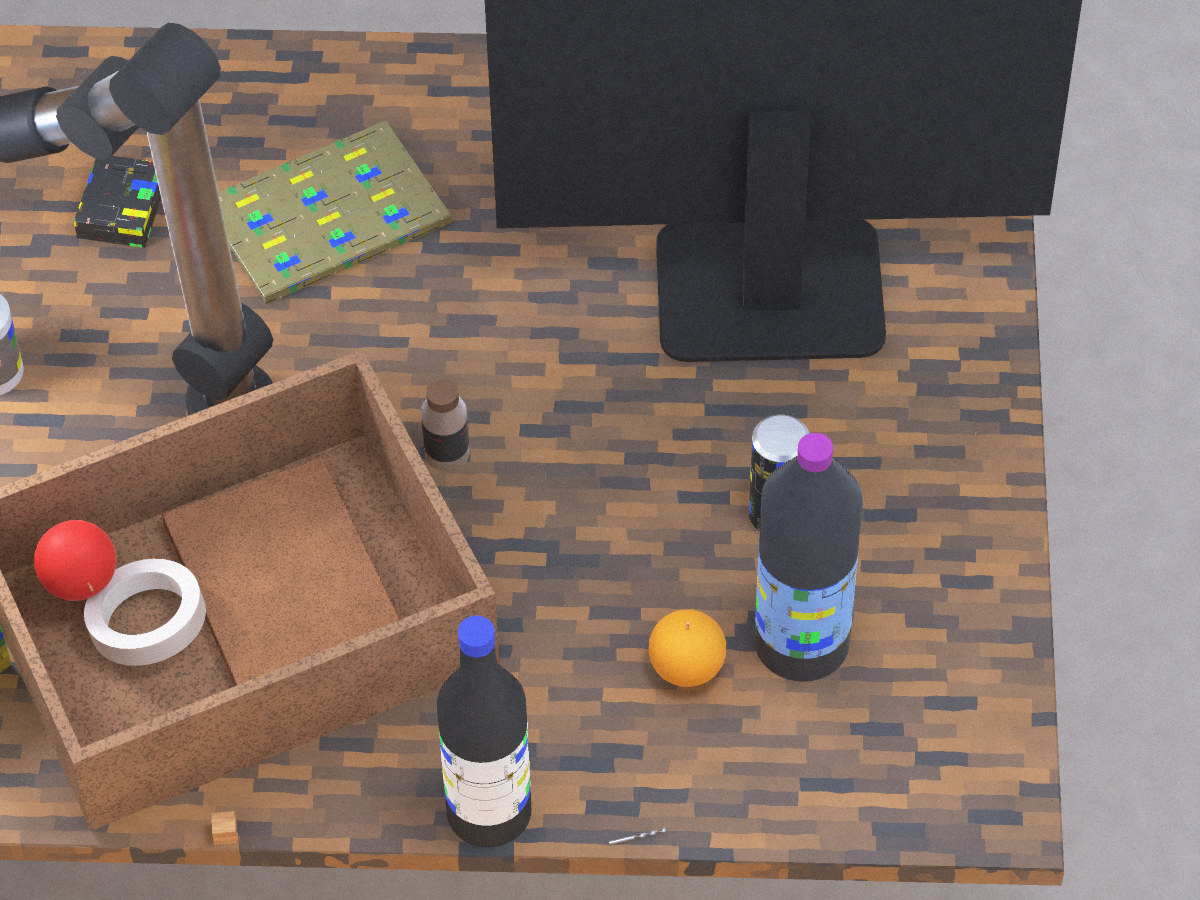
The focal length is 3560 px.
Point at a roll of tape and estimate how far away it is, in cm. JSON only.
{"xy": [156, 639], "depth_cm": 322.2}
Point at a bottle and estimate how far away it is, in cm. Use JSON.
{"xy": [484, 743], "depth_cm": 301.1}
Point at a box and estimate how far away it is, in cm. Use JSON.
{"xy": [279, 570], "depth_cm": 330.2}
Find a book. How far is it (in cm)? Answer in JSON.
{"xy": [329, 211], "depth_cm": 355.9}
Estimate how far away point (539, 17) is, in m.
3.169
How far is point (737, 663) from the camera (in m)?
3.268
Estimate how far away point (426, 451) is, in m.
3.384
